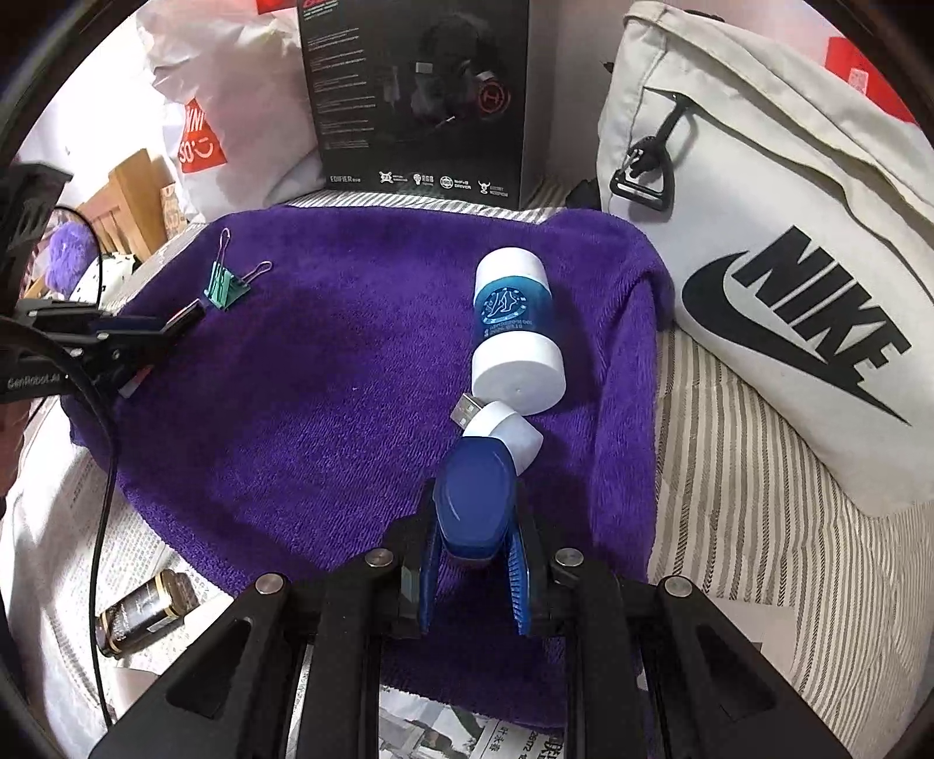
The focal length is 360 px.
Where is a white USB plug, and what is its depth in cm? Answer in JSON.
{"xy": [497, 427], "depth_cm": 12.0}
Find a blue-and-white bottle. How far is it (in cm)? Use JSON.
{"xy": [514, 333], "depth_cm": 12.7}
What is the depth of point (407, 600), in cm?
6.6
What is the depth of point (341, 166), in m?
0.285
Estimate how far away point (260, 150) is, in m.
0.241
